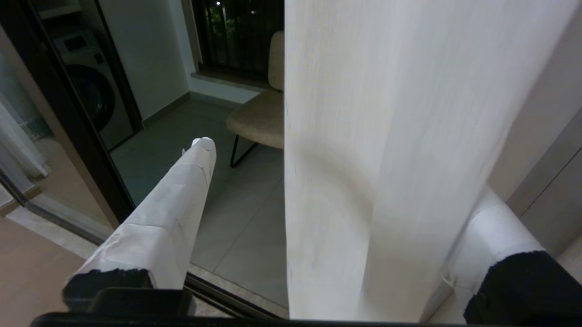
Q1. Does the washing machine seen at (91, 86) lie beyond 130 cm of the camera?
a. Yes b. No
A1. a

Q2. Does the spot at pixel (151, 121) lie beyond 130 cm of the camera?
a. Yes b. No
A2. a

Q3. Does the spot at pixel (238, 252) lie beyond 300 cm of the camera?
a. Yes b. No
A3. b

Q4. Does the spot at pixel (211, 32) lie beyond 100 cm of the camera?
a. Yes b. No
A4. a

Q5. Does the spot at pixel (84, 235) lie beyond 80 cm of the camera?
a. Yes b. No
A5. a

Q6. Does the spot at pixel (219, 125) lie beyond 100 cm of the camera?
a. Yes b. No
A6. a

